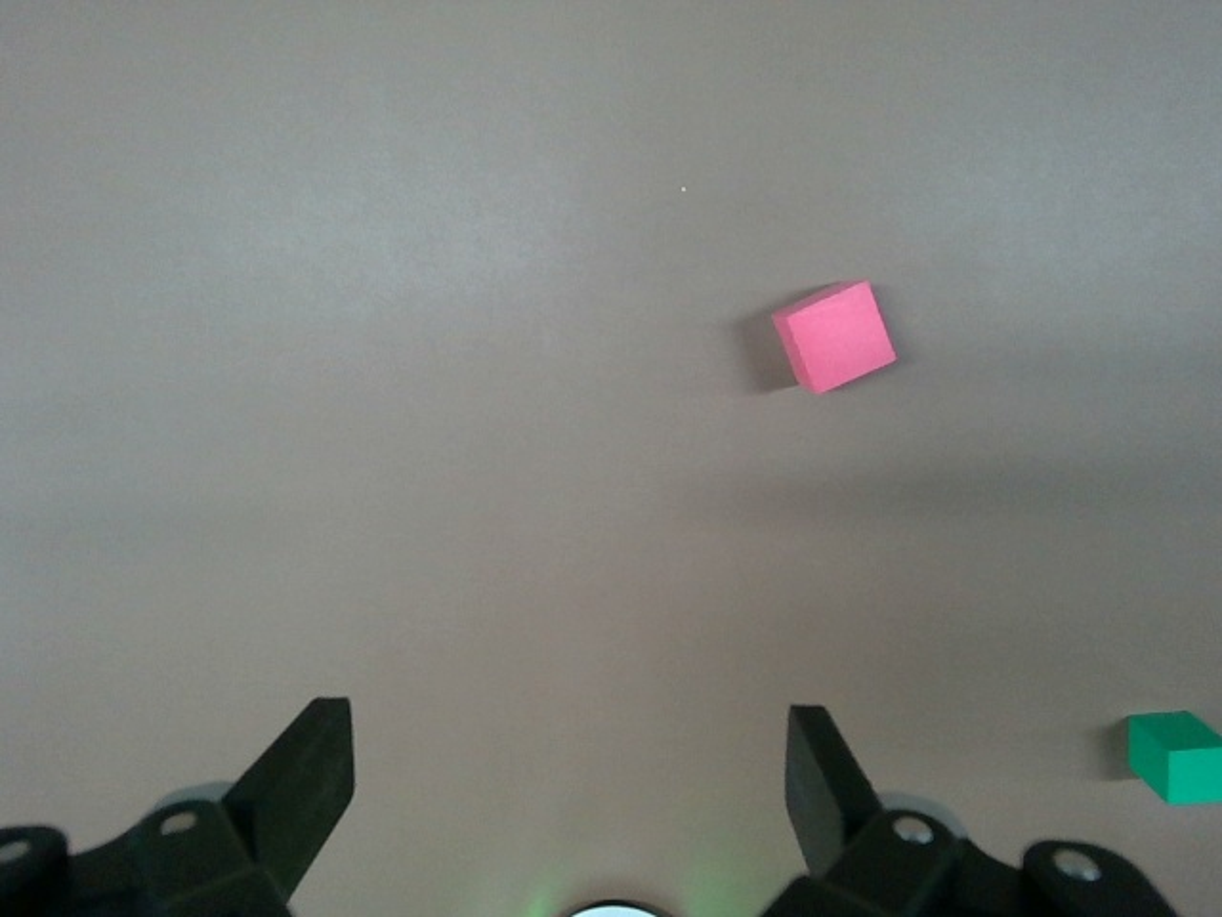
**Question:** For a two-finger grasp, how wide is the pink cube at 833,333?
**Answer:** 0.066 m

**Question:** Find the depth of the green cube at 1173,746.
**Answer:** 0.588 m

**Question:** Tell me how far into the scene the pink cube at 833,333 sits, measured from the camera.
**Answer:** 0.505 m

